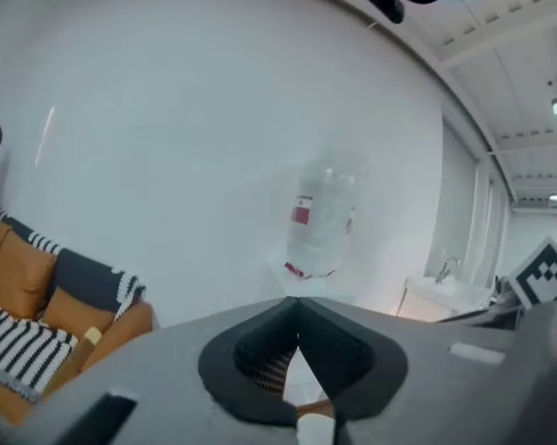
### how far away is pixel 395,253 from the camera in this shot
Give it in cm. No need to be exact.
99 cm or so.

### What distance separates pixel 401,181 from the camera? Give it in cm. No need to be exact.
Pixel 401,181 sits about 96 cm away.

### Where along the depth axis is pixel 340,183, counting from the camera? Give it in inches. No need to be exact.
I'd say 23 in.

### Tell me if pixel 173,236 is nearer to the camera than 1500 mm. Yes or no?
yes

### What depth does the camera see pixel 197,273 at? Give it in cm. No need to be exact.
74 cm, roughly.

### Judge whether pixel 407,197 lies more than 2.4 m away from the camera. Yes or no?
no

